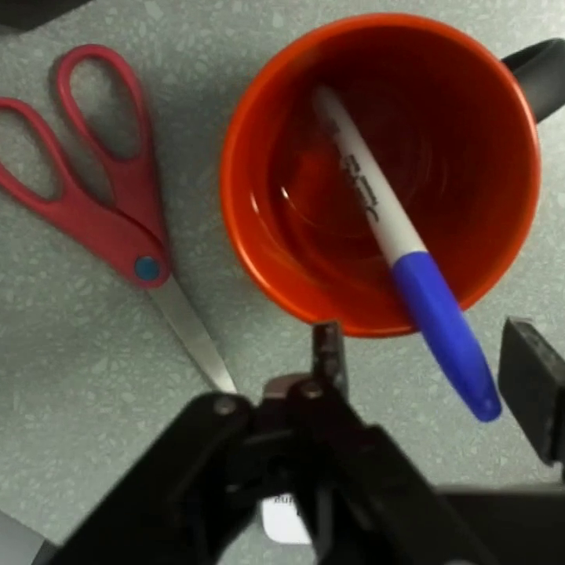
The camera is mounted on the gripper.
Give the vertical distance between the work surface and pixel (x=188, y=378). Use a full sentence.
Relative to the work surface, the height of pixel (x=188, y=378) is 0.000 m.
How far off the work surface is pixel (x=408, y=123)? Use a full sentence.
Pixel (x=408, y=123) is 0.016 m above the work surface.
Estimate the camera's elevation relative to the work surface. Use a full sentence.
The lens's height over the work surface is 0.237 m.
